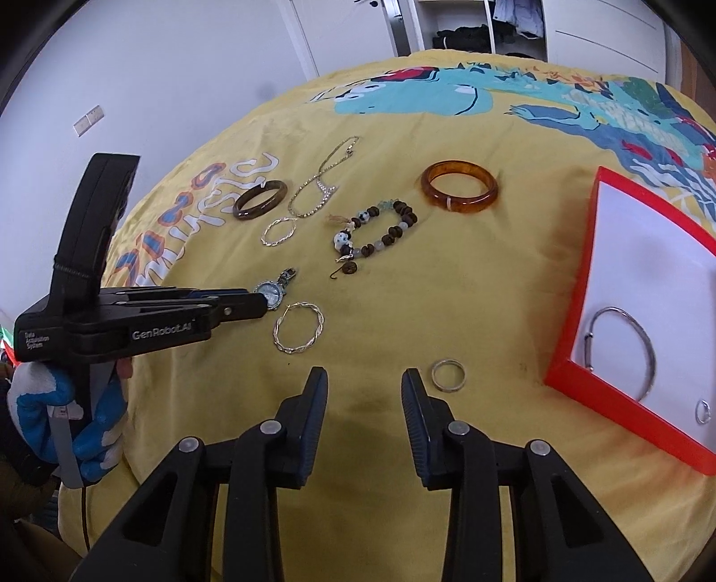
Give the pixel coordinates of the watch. (275, 291)
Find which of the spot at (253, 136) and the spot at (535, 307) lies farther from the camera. The spot at (253, 136)
